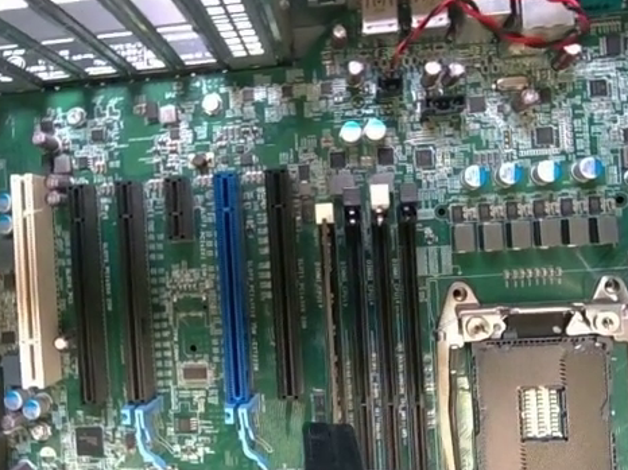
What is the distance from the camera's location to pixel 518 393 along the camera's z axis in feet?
0.68

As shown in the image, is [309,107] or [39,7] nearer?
[39,7]

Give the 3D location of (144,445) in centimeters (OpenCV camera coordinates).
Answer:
(-6.6, 8.2, 20.1)

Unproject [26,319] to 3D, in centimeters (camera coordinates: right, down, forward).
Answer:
(-11.4, 3.4, 20.4)

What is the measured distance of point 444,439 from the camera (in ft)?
0.68

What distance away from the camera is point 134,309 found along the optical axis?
20.9cm

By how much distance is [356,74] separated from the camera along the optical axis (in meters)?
0.20

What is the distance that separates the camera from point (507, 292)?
0.685 feet

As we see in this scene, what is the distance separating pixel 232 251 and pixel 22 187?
88 millimetres

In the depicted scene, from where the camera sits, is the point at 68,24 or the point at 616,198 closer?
the point at 68,24

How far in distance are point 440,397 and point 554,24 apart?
5.51 inches

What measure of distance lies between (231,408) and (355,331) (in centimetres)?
5.6

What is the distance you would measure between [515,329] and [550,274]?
25 millimetres

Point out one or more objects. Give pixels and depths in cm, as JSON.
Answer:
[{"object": "empty silver processor socket", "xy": [542, 408], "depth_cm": 20.6}, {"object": "ram", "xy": [329, 313], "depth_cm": 20.8}]

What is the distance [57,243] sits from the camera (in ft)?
0.71

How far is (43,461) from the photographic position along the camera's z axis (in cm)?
21.8

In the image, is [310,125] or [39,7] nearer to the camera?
[39,7]

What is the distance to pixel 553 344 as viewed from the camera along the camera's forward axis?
204 millimetres
